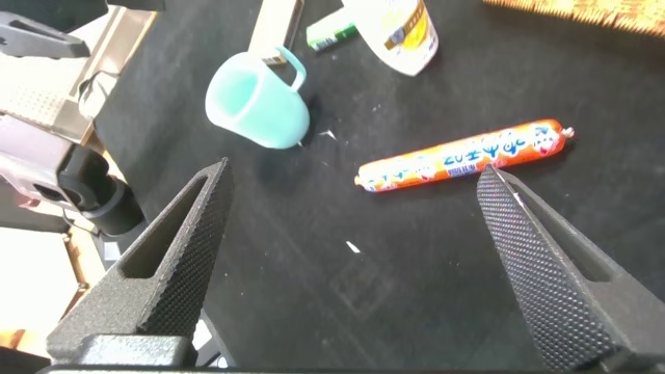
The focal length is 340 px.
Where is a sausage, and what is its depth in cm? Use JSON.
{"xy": [463, 157], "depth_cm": 27.4}
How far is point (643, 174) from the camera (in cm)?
22.8
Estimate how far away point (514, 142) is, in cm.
25.5
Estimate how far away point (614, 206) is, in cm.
23.2
